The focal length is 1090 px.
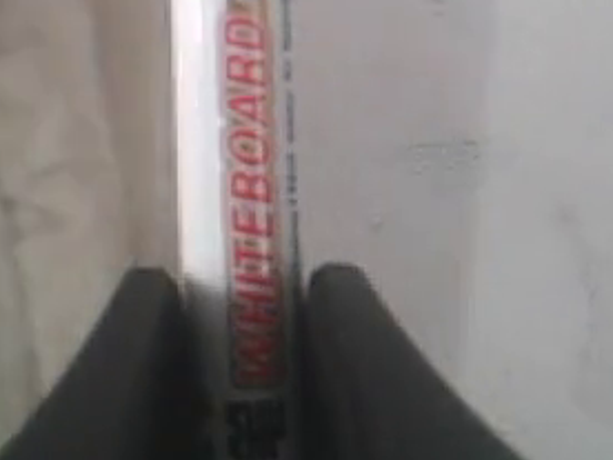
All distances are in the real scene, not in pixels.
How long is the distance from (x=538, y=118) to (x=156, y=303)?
23.5 cm

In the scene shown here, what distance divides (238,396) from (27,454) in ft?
0.096

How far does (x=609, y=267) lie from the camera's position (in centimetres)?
32.3

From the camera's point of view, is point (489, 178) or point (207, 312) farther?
point (489, 178)

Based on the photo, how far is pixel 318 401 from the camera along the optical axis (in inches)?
4.15

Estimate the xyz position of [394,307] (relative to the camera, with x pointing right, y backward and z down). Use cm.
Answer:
(2.5, -32.4, 2.2)

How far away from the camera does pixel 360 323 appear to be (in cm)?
10.4

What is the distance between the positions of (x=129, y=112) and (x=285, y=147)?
191 millimetres

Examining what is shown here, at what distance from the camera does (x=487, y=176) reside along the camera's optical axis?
0.325m

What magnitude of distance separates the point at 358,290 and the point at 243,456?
0.019 meters

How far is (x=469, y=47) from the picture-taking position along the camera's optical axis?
326mm

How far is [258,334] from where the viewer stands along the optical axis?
0.111 m

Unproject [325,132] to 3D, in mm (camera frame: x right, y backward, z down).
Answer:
(6, -321, -28)

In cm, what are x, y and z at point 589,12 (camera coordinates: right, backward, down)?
(8.4, -32.7, -6.5)

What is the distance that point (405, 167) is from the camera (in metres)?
0.325

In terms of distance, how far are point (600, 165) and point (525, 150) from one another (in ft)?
0.070

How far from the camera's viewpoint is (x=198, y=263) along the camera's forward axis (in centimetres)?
11.1

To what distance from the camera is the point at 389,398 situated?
0.092 m
